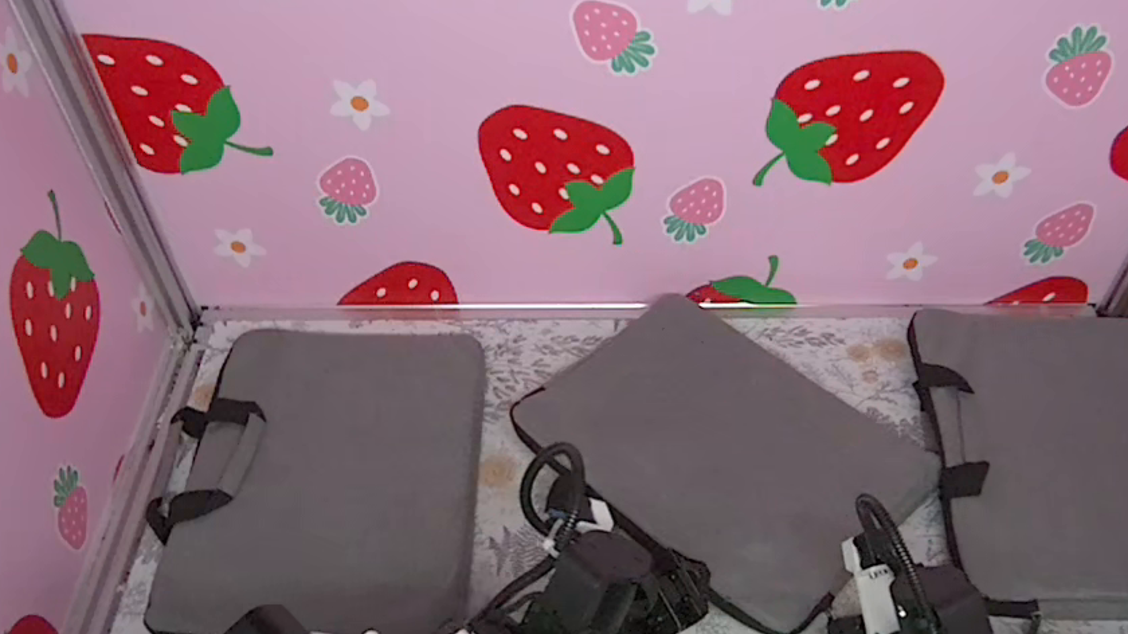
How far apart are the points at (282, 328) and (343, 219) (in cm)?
16.2
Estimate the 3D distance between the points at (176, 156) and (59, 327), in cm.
23.3
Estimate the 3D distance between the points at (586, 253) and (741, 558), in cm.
42.9
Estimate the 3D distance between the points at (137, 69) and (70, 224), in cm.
17.4
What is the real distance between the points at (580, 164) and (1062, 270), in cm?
62.1
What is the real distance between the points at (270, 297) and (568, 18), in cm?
53.8
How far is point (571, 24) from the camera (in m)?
0.987
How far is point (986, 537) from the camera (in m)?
1.006
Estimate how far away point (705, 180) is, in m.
1.132
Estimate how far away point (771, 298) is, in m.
1.270
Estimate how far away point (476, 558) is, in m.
1.011
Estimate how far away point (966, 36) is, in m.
1.004
